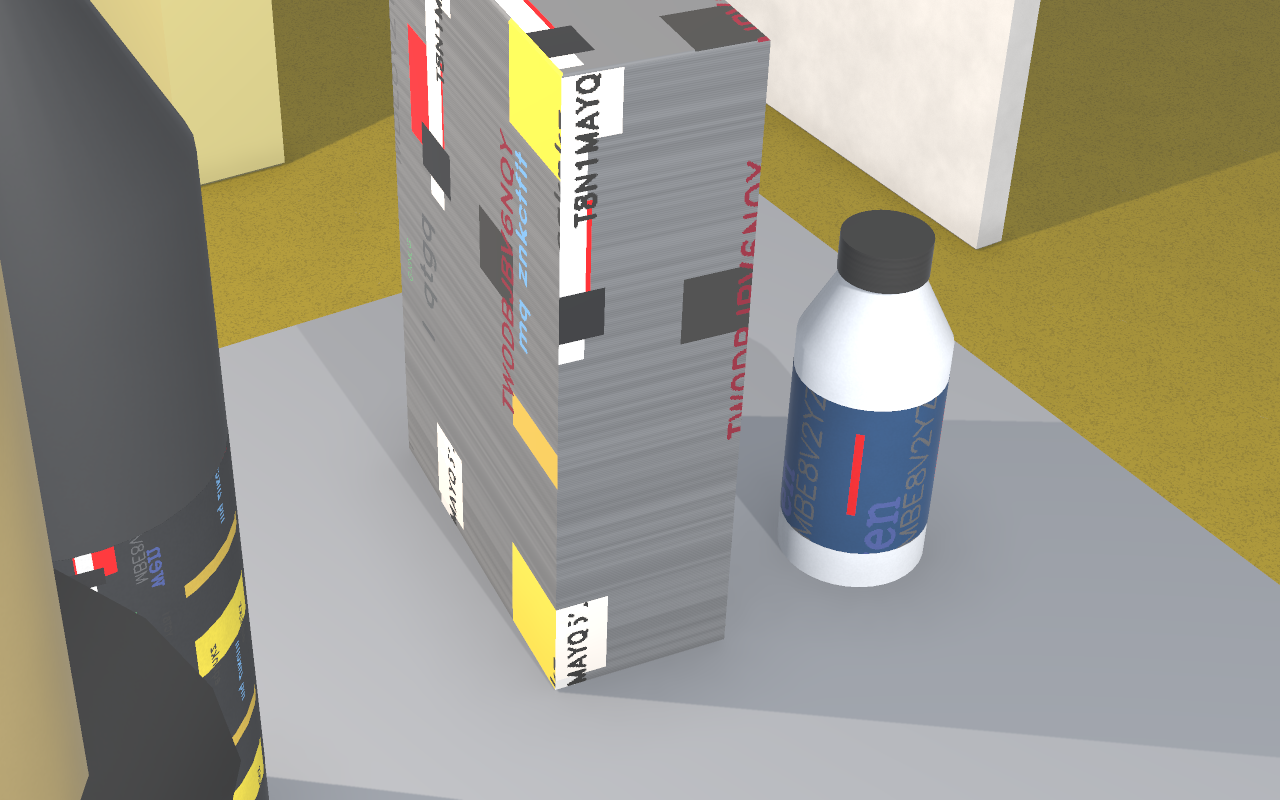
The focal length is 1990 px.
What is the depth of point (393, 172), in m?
2.135
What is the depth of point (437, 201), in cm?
63.2
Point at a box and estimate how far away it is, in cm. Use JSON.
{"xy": [582, 304], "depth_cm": 55.2}
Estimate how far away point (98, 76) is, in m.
0.411
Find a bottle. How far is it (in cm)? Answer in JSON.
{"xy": [866, 408], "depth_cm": 63.7}
